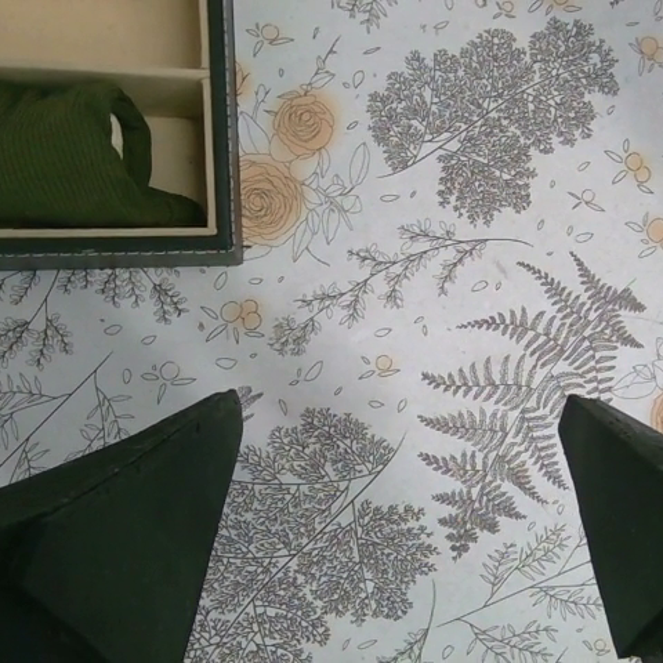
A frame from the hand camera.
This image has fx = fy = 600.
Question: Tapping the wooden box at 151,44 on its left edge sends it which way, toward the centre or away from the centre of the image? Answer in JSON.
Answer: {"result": "toward the centre"}

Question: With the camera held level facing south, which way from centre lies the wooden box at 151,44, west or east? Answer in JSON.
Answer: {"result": "east"}

